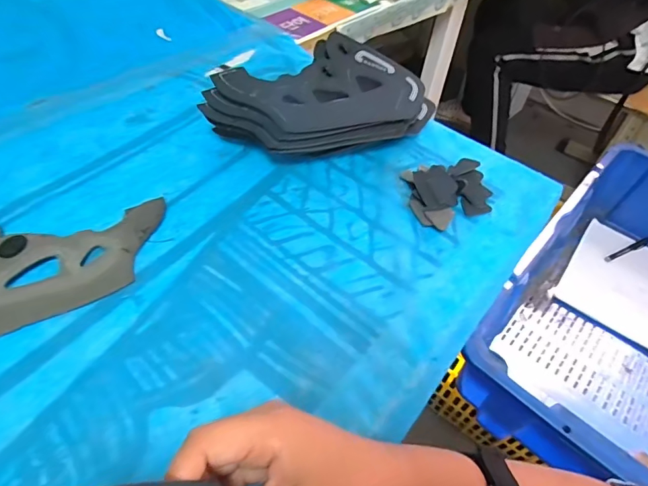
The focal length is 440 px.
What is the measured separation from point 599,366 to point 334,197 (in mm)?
605

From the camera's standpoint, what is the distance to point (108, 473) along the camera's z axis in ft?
0.87

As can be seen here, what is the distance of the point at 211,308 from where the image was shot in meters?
0.35

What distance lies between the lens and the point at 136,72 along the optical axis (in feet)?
1.90

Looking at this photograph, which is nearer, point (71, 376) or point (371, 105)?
point (71, 376)

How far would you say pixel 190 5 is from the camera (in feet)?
2.31

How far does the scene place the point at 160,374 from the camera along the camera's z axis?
1.020ft

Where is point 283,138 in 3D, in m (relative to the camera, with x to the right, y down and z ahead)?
(-0.039, -0.100, 0.424)

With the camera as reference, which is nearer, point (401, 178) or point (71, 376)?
point (71, 376)

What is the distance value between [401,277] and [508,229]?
12.8cm

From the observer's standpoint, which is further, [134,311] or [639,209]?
[639,209]

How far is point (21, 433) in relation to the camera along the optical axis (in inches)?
11.18

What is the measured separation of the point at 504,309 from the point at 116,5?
2.483ft

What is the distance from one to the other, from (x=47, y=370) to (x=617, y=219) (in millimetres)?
1094

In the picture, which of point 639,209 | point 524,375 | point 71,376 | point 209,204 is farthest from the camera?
point 639,209

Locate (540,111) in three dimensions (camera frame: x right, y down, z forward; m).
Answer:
(1.059, -0.640, 2.096)

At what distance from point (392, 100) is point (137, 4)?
19.07 inches

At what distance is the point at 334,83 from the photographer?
1.548ft

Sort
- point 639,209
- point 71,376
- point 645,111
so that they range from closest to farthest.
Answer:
point 71,376
point 639,209
point 645,111

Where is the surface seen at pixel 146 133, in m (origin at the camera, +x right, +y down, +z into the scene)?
(-0.193, -0.120, 0.489)

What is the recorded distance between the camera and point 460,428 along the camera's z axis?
3.263ft

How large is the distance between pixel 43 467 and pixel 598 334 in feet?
2.74

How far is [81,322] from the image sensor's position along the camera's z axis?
1.103ft
